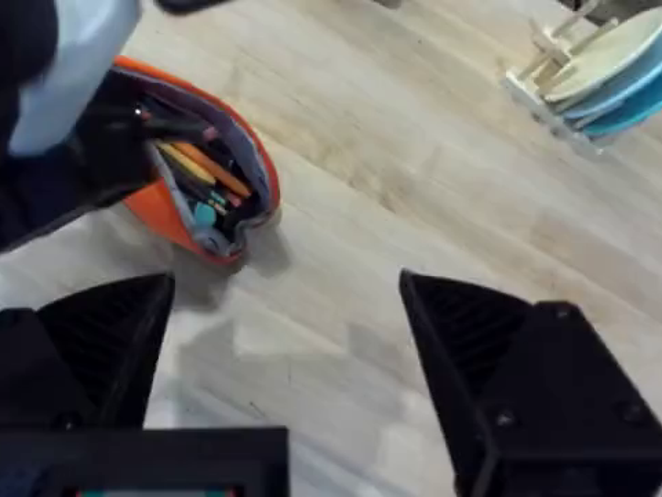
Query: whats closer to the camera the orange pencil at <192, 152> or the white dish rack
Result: the orange pencil
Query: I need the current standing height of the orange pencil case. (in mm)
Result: ~100 mm
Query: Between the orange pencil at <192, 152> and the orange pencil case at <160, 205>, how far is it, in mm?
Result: ~69 mm
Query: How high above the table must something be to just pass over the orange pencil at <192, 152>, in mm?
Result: ~37 mm
